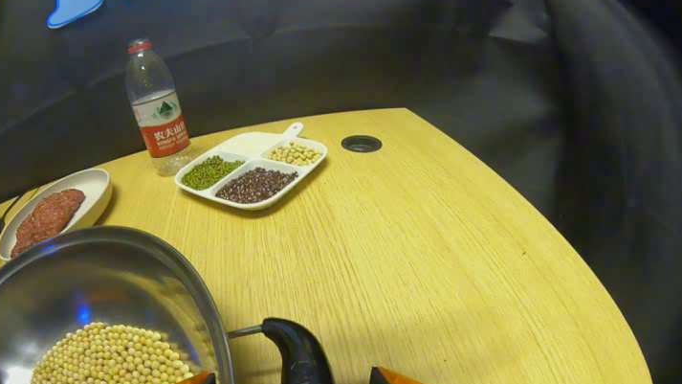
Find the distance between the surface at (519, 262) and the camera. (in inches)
9.0 in, roughly.
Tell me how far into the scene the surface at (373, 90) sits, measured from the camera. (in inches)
Maybe 20.5 in.
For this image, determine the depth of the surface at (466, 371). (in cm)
It's roughly 14.9 cm from the lens.
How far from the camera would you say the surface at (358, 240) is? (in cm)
I'd estimate 25.3 cm.
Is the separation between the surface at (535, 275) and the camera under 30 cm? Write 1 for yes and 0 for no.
1
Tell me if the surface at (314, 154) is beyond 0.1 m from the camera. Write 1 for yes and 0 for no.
1
